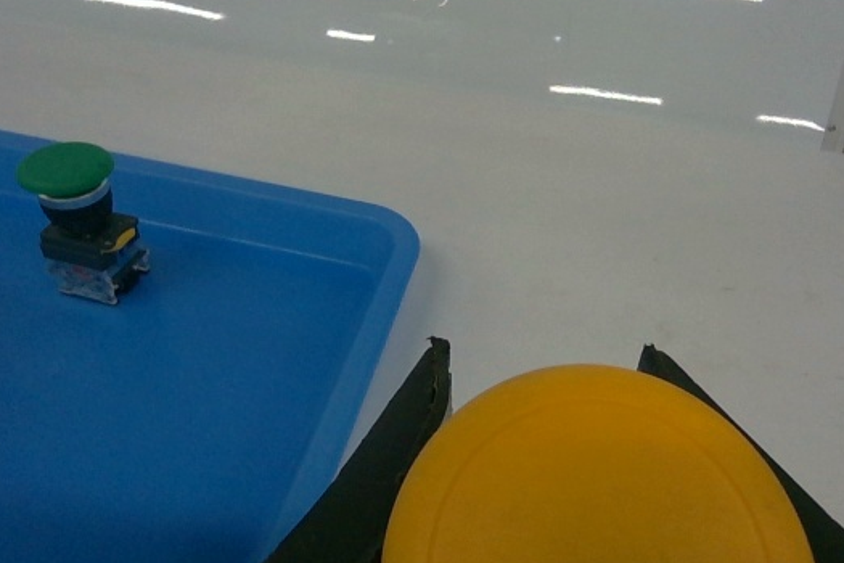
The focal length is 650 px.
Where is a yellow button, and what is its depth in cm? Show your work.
Location: (590, 480)
Edges: (405, 479), (775, 479)
Span in the image = 775 − 405 = 370 px
Actual span ≈ 3.9 cm
Depth = focal length × actual span ÷ span in the image = 650 × 3.9 ÷ 370 = 6.9 cm
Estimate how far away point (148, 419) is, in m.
0.28
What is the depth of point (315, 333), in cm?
32.6
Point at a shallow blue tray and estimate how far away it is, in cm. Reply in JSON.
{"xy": [150, 436], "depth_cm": 27.3}
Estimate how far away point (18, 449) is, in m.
0.26
